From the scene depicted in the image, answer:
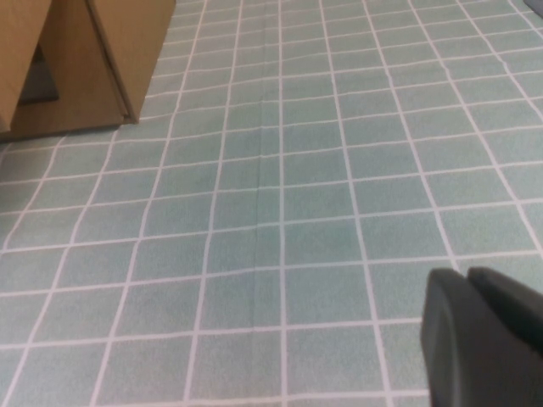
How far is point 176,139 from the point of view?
1.384 feet

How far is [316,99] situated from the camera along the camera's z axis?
0.447 metres

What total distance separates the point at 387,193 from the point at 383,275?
7.3 cm

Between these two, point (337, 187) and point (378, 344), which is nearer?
point (378, 344)

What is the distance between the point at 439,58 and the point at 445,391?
1.441 feet

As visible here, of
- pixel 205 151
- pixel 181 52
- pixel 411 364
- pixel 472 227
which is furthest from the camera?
pixel 181 52

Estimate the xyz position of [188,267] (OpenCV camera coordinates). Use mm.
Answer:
(-46, 35, 309)

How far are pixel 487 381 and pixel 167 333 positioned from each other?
0.225 metres

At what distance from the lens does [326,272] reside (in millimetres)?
295

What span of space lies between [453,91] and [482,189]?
132 mm

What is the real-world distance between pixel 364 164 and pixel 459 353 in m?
0.298

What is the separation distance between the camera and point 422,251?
0.985ft

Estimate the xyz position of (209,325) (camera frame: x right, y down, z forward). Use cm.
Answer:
(-2.9, 6.2, 27.5)

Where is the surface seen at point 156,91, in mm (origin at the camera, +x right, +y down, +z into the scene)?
(-103, -113, 490)

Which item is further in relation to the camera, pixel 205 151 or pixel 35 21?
pixel 205 151

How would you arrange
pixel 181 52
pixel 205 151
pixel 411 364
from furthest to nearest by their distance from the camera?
pixel 181 52 > pixel 205 151 > pixel 411 364

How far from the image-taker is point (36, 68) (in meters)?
0.408

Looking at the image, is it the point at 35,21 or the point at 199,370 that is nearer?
the point at 199,370

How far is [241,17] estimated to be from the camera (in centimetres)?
61.3

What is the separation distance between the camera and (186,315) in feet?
0.924

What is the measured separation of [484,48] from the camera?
48.7 centimetres

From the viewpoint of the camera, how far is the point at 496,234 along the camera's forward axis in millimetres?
304

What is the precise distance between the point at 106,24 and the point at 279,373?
0.981ft
